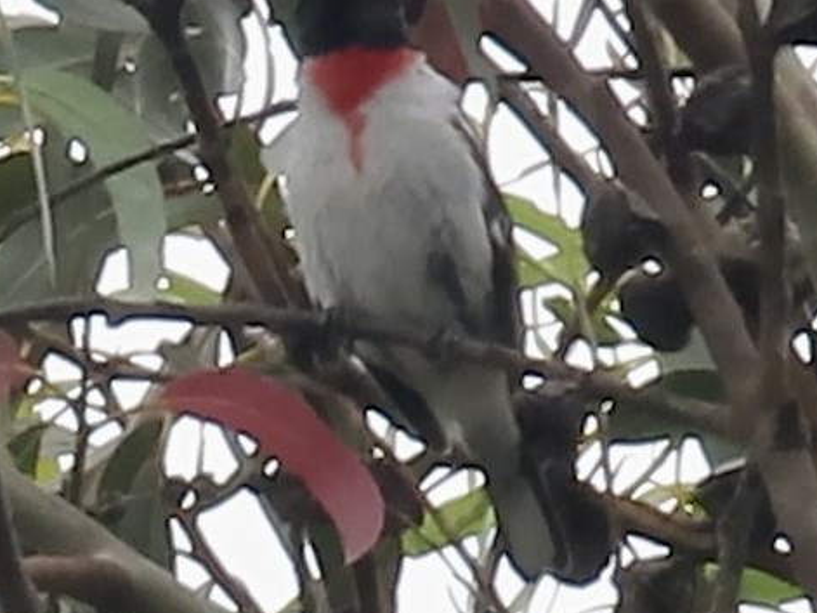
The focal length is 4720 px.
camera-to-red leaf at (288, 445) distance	112 cm
